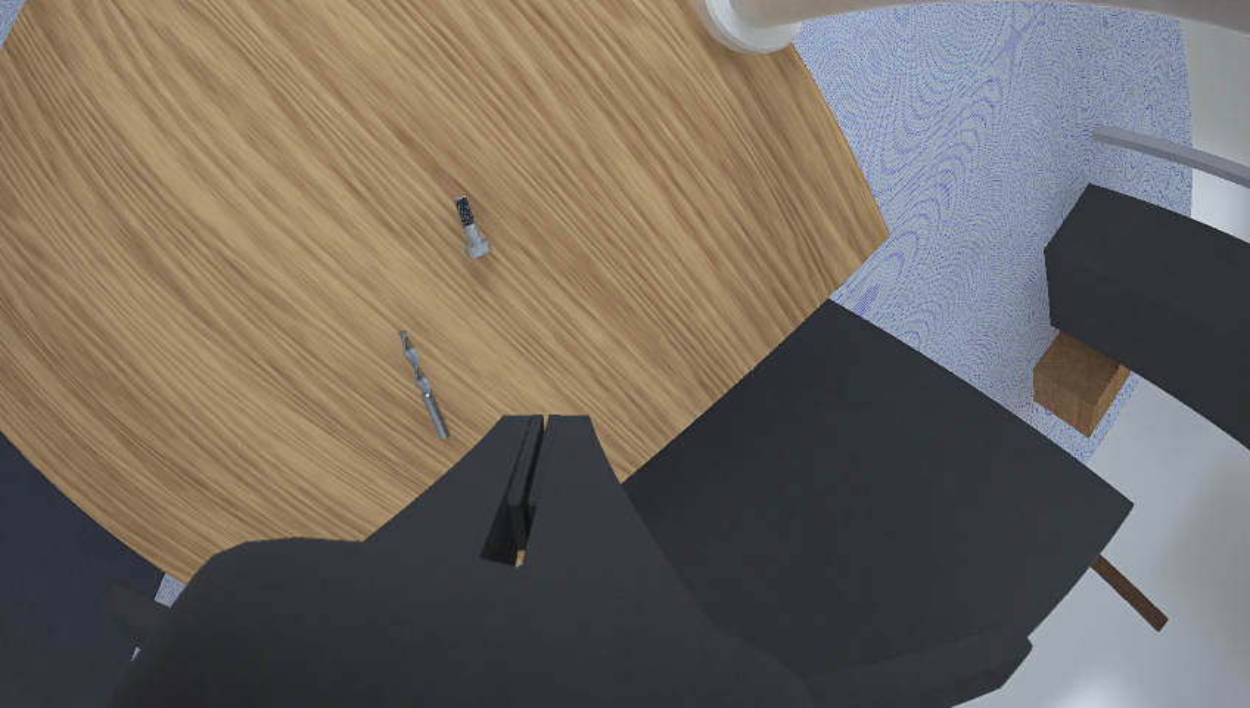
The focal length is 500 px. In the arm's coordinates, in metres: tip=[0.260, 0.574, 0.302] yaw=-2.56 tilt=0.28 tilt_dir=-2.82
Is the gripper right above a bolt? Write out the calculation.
Bolt: pixel (472, 230)
Where the gripper would land: (493, 217)
Gap right in the picture ~ -0.015 m
Gap up in the picture ~ -0.005 m
Picture right, in the arm's axes = (cos(yaw), sin(yaw)) = (cos(-2.56), sin(-2.56)) = (-0.836, -0.549)
Picture up, in the arm's axes = (-sin(yaw), cos(yaw)) = (0.549, -0.836)
Move = gap right * picture right + gap up * picture up = -0.015 * (-0.836, -0.549) + (-0.005) * (0.549, -0.836) = (0.010, 0.012) m
Target = tip + move = (0.260, 0.574) + (0.010, 0.012) = (0.270, 0.586) m
Distance to move = sqrt(0.010**2 + 0.012**2) = 0.016 m
Lined up (within 0.02 m)? 0.016 < 0.02, so yes
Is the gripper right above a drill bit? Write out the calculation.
Drill bit: pixel (425, 388)
Where the gripper would land: (493, 217)
Gap right in the picture ~ -0.069 m
Gap up in the picture ~ -0.125 m
Picture right, in the arm's axes = (cos(yaw), sin(yaw)) = (cos(-2.56), sin(-2.56)) = (-0.836, -0.549)
Picture up, in the arm's axes = (-sin(yaw), cos(yaw)) = (0.549, -0.836)
Move = gap right * picture right + gap up * picture up = -0.069 * (-0.836, -0.549) + (-0.125) * (0.549, -0.836) = (-0.011, 0.142) m
Target = tip + move = (0.260, 0.574) + (-0.011, 0.142) = (0.249, 0.716) m
Distance to move = sqrt((-0.011)**2 + 0.142**2) = 0.142 m
Lined up (within 0.02 m)? 0.142 >= 0.02, so no
